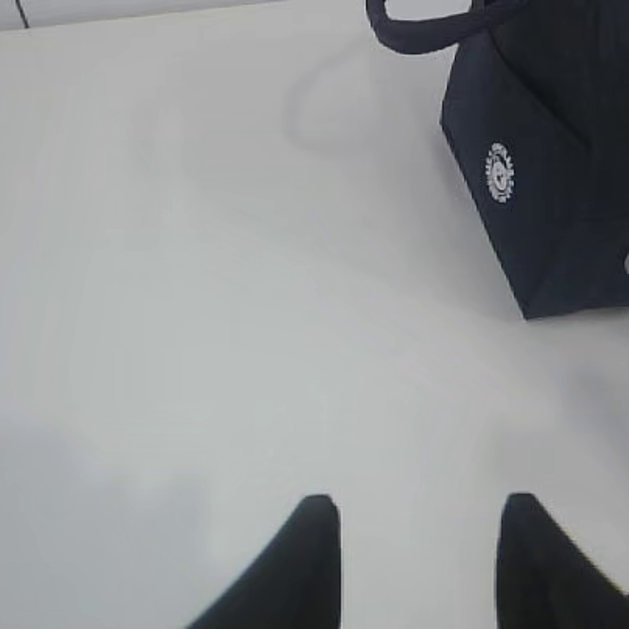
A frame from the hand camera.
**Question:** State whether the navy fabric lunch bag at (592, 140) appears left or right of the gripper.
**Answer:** Should be right.

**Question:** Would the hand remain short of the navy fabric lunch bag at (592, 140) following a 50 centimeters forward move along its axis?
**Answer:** no

